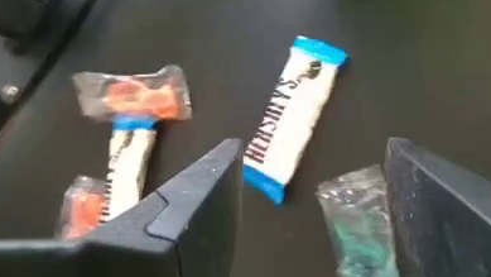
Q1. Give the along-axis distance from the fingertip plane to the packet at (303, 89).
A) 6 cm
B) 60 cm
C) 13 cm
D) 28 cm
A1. C)

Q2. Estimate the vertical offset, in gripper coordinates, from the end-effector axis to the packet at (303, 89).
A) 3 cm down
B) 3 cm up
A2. A)

